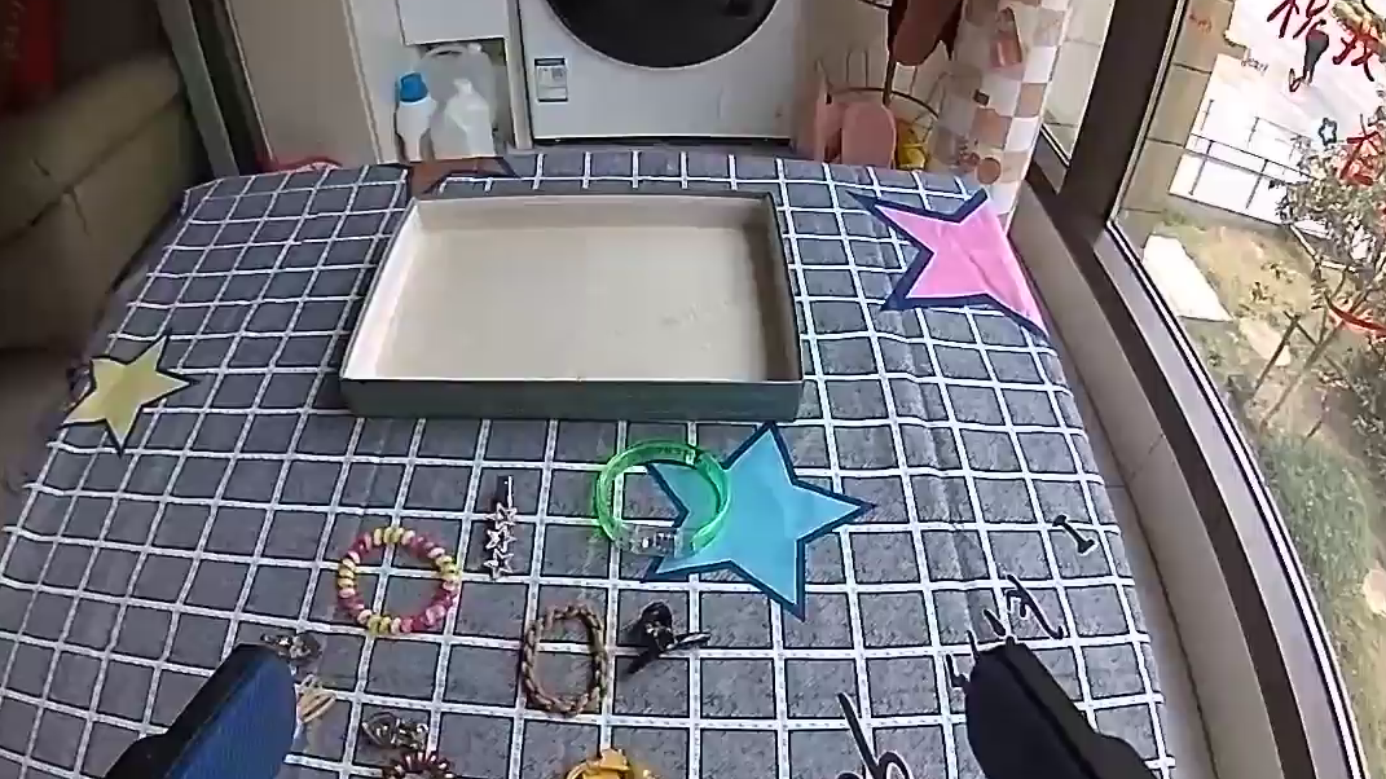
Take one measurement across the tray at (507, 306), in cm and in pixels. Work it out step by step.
Real size ≈ 30.5 cm
Edges: (365, 302), (793, 308)
Apparent size = √((793 − 365)² + (308 − 302)²) = 428 px
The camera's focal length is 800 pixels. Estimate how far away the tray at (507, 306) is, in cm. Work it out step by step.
Depth = focal length × real size ÷ apparent size = 800 × 30.5 ÷ 428 = 57.0 cm
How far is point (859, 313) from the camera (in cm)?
55.6
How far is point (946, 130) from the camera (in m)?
1.204
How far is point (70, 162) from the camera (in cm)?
102.4
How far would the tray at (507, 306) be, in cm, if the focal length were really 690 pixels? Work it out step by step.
Depth = focal length × real size ÷ apparent size = 690 × 30.5 ÷ 428 = 49.2 cm
